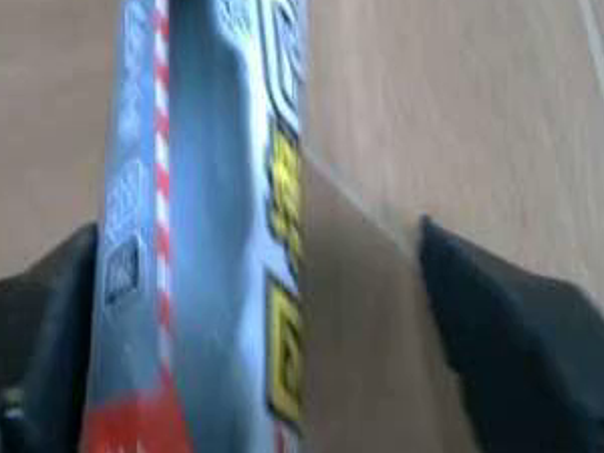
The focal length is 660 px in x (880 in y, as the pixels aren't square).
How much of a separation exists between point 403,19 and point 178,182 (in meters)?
0.088

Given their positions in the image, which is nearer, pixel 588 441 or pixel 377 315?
pixel 588 441

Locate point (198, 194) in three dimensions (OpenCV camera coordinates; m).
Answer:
(-0.017, -0.004, 0.101)

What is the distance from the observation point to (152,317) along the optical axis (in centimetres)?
9.2

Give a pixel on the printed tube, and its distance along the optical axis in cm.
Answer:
(212,282), 9.7 cm

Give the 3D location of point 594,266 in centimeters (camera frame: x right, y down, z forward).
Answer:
(6.1, 0.7, 14.7)

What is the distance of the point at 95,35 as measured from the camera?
164 millimetres

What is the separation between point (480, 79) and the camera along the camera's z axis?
16.3 cm

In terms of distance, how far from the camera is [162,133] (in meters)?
0.102

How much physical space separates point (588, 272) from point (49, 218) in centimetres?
11.9

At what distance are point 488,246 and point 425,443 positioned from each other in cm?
3.6

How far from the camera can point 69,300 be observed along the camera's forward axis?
0.326 ft

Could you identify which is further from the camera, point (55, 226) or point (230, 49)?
point (55, 226)

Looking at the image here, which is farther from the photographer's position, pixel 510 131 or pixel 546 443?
pixel 510 131

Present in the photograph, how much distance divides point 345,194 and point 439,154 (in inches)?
0.91

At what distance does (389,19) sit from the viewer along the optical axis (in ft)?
0.552

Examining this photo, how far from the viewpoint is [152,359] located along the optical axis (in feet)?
0.298

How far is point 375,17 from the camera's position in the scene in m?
0.168
